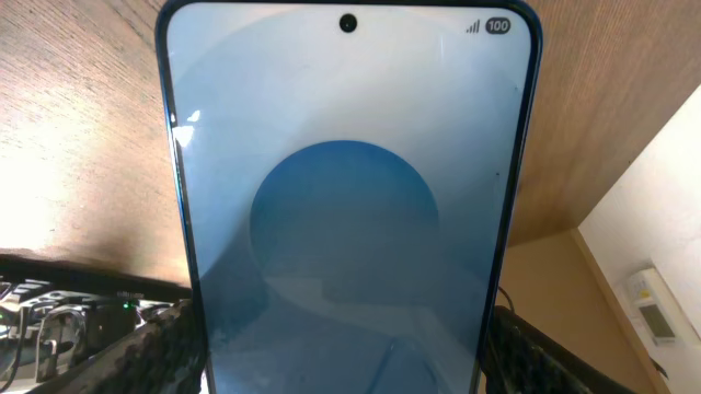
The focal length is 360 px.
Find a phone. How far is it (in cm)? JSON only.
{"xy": [348, 103], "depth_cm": 6.9}
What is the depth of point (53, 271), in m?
0.423
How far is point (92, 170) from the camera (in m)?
0.282
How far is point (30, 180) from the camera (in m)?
0.276
